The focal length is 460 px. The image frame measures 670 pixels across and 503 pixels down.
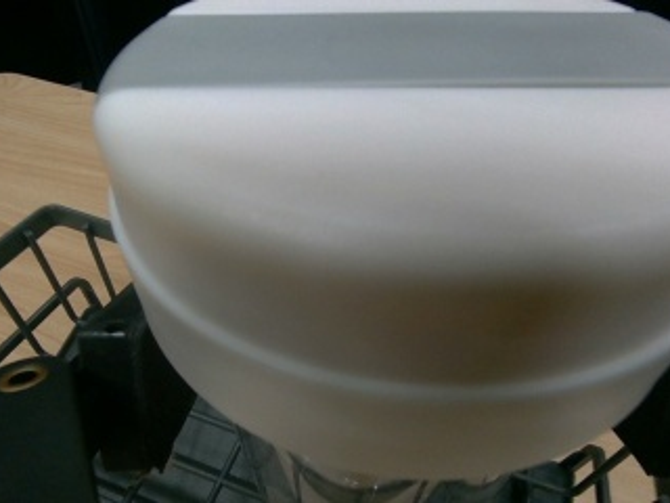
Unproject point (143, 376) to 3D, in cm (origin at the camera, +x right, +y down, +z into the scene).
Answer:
(-2.9, 1.9, 6.9)

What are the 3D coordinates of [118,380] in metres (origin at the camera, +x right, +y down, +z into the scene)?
(-0.032, 0.019, 0.068)

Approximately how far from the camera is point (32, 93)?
464 mm

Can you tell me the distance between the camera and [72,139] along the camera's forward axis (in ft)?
1.332

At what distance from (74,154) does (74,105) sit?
0.093 meters

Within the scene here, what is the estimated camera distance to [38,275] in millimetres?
288

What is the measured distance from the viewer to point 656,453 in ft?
0.234

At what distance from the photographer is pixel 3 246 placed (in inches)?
6.54

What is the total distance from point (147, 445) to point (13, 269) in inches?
11.07

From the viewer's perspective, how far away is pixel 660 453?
7.1 centimetres

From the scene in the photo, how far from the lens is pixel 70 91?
1.556 feet

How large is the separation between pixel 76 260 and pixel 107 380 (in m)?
0.267

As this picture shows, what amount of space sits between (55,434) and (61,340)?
0.773ft

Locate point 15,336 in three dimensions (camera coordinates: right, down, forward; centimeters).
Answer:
(-13.1, 3.5, 18.6)

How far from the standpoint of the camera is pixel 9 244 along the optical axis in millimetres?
168

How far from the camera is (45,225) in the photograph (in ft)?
0.592
